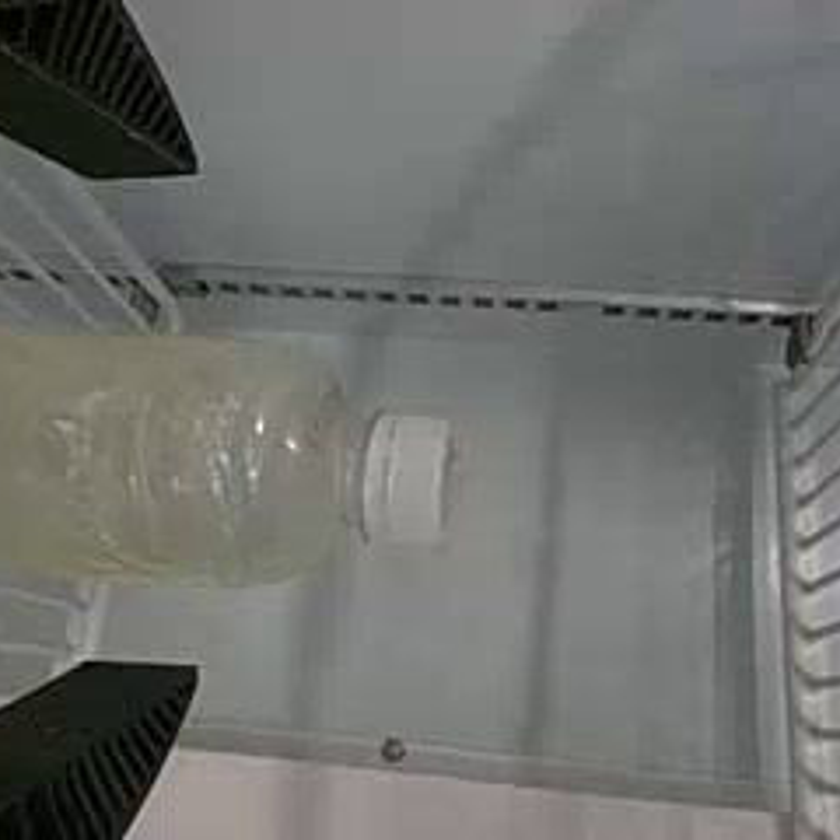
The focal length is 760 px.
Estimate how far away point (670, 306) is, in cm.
31.8
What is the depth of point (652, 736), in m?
0.303
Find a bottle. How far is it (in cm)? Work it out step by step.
Pixel: (71, 453)
Endpoints: (145, 575), (156, 338)
Apparent size = sqrt((156 - 145)^2 + (575 - 338)^2) = 237 px
Physical size: about 5.2 cm
Distance = focal length * physical size / apparent size = 760 * 5.2 / 237 = 16.7 cm
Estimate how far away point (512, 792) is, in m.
0.280
